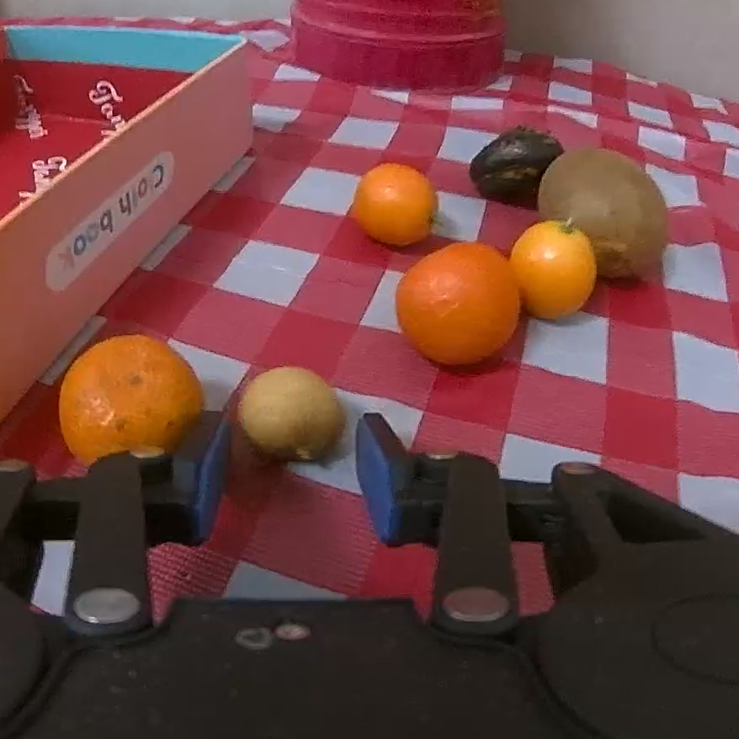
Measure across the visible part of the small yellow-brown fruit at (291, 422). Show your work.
True size ~ 2.5 cm
Endpoints: (291, 366), (291, 461)
Size in the image = 461 - 366 = 95 px
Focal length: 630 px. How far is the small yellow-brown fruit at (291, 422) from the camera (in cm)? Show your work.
Depth = focal length * true size / size in the image = 630 * 2.5 / 95 = 16.6 cm
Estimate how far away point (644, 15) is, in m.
0.40
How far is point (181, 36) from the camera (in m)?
0.29
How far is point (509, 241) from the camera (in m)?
0.25
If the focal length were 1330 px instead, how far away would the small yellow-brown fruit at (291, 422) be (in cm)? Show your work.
Depth = focal length * true size / size in the image = 1330 * 2.5 / 95 = 35.0 cm
